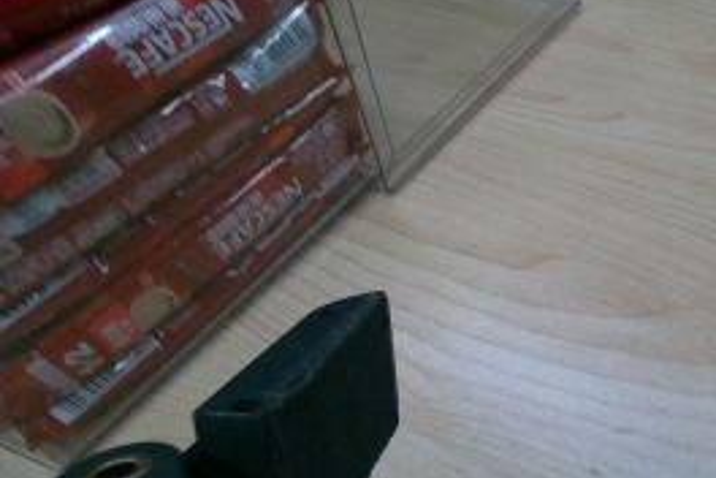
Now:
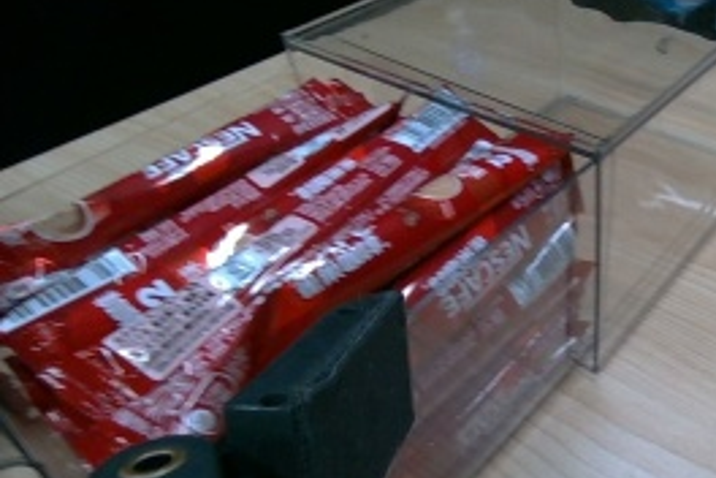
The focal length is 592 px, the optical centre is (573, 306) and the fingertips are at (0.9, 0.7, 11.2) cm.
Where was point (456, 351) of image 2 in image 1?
[167, 128]
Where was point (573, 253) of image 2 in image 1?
[318, 48]
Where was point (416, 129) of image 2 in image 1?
out of view
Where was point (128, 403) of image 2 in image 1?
out of view
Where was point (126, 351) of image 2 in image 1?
out of view
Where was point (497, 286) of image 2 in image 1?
[207, 59]
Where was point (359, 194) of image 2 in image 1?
out of view
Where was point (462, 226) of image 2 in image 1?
out of view
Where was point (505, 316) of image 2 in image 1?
[230, 98]
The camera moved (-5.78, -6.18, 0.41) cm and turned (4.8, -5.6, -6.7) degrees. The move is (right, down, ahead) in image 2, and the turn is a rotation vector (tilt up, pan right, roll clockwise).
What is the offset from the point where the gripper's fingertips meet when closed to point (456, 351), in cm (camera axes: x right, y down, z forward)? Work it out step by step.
Same point in image 1: (167, 128)
Lens distortion: small
Without the rotation = (167, 128) rotated by (-4.8, 5.6, 6.7) degrees = (273, 150)
Parallax in y = 150 - 351 = -201 px
Pixels from centre = 150 - 306 = -156 px
Depth = (focal length · move down - pixels from centre · move ahead) / parallax = (592 · (-6.18) - (-156) · 0.41) / (-201) = (-3658.56 - (-63.96)) / (-201) = -3594.6 / (-201) = 17.9 cm
Right of the camera = (x - centre x) · depth / focal length = (456 - 573) · 17.9 / 592 = -3.5 cm
Down from the camera = (y - centre y) · depth / focal length = (351 - 306) · 17.9 / 592 = 1.4 cm
From the fingertips = (right, down, depth) - fingertips = (-3.5, 1.4, 17.9) - (0.9, 0.7, 11.2) = (-4.4, 0.7, 6.7) cm
If I closed now, would that point be between the fingertips? no
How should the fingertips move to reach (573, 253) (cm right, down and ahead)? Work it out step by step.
Same point in image 1: (318, 48)
Lens distortion: small
Without the rotation = (318, 48) rotated by (-4.8, 5.6, 6.7) degrees = (418, 90)
Parallax in y = 90 - 253 = -163 px
Pixels from centre = 90 - 306 = -216 px
Depth = (focal length · move down - pixels from centre · move ahead) / parallax = (592 · (-6.18) - (-216) · 0.41) / (-163) = (-3658.56 - (-88.56)) / (-163) = -3570 / (-163) = 21.9 cm
Right of the camera = (x - centre x) · depth / focal length = (573 - 573) · 21.9 / 592 = 0.0 cm
Down from the camera = (y - centre y) · depth / focal length = (253 - 306) · 21.9 / 592 = -2.0 cm
From the fingertips = (right, down, depth) - fingertips = (0.0, -2.0, 21.9) - (0.9, 0.7, 11.2) = (-0.9, -2.7, 10.7) cm
If I closed now, would that point be between the fingertips? no
